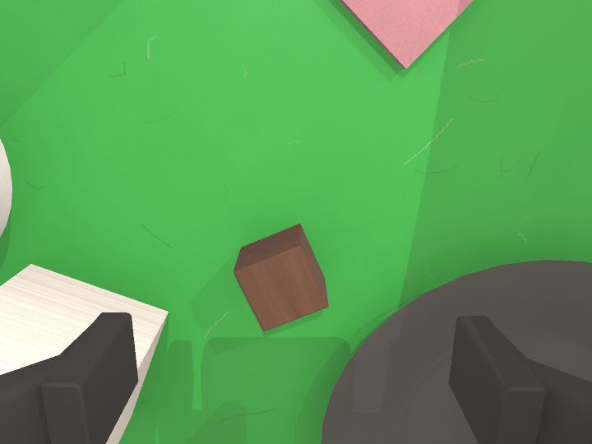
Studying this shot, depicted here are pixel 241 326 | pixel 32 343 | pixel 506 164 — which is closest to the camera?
pixel 32 343

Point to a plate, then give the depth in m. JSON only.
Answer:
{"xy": [419, 349], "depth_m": 0.198}

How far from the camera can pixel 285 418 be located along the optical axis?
0.727 ft

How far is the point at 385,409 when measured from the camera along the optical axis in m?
0.209

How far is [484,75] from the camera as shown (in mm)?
173

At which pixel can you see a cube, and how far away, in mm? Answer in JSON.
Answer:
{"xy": [281, 278], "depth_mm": 170}

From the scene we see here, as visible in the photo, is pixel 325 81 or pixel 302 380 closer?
pixel 325 81

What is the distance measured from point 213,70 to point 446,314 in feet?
0.435

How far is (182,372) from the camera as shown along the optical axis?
21.4 centimetres

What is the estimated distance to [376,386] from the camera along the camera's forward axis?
202 mm

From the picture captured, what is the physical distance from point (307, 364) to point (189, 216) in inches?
3.38

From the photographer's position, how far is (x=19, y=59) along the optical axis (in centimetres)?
17.2

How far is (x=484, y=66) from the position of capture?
0.172 meters

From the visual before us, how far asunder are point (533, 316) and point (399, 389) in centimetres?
6.5

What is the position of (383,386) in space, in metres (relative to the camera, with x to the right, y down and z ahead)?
(0.038, 0.071, 0.203)

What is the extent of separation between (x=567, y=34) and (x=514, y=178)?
0.178ft

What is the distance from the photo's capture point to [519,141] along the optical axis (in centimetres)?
18.1

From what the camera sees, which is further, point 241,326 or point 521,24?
point 241,326

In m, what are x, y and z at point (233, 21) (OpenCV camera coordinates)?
(-0.023, -0.072, 0.168)
